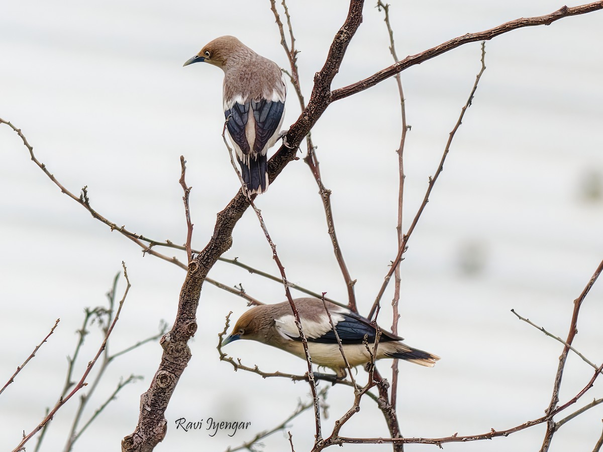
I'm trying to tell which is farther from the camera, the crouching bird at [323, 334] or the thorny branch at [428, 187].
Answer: crouching bird
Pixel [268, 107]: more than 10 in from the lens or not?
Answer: yes
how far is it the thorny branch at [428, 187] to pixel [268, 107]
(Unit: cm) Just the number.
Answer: 15.6
